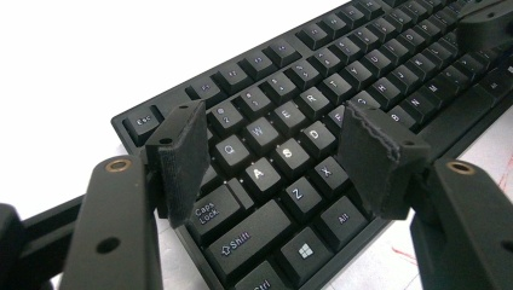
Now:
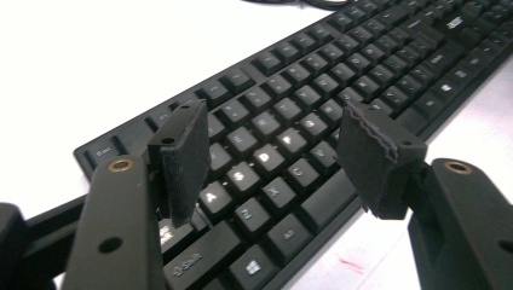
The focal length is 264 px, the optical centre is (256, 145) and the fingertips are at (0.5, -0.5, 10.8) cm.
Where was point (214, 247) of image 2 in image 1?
[263, 227]
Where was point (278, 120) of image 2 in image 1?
[303, 111]
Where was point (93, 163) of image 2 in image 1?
[132, 133]
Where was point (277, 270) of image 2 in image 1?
[331, 255]
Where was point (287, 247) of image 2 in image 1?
[341, 231]
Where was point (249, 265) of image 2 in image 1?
[302, 248]
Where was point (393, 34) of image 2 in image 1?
[436, 19]
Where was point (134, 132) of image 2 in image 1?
[174, 102]
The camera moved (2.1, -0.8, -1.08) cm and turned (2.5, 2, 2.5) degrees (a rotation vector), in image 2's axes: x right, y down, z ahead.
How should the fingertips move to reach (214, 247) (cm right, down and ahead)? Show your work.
Same point in image 1: (263, 227)
Lens distortion: small
Corrected for the turn = (263, 227) rotated by (-2.5, -2, -2.5) degrees = (258, 240)
Shift in x = 258 - 214 = 44 px
Pixels from centre = 258 - 256 = 2 px
Depth = (focal length * move right - pixels from centre * move ahead) / shift = (264 * 2.1 - 2 * (-1.08)) / 44 = (554.4 - (-2.16)) / 44 = 556.56 / 44 = 12.6 cm
Right of the camera = (x - centre x) * depth / focal length = (214 - 256) * 12.6 / 264 = -2.0 cm
Down from the camera = (y - centre y) * depth / focal length = (247 - 145) * 12.6 / 264 = 4.9 cm
Offset = (right, down, depth) - fingertips = (-2.0, 4.9, 12.6) - (0.5, -0.5, 10.8) = (-2.5, 5.4, 1.8) cm
Between the fingers? no
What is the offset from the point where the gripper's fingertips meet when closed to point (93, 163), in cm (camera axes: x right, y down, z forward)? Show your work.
Same point in image 1: (132, 133)
Lens distortion: small
Corrected for the turn = (132, 133) rotated by (-2.5, -2, -2.5) degrees = (120, 150)
Shift in x = 120 - 93 = 27 px
Pixels from centre = 120 - 256 = -136 px
Depth = (focal length * move right - pixels from centre * move ahead) / shift = (264 * 2.1 - (-136) * (-1.08)) / 27 = (554.4 - 146.88) / 27 = 407.52 / 27 = 15.1 cm
Right of the camera = (x - centre x) * depth / focal length = (93 - 256) * 15.1 / 264 = -9.3 cm
Down from the camera = (y - centre y) * depth / focal length = (163 - 145) * 15.1 / 264 = 1.0 cm
Offset = (right, down, depth) - fingertips = (-9.3, 1.0, 15.1) - (0.5, -0.5, 10.8) = (-9.8, 1.5, 4.3) cm
Between the fingers? no
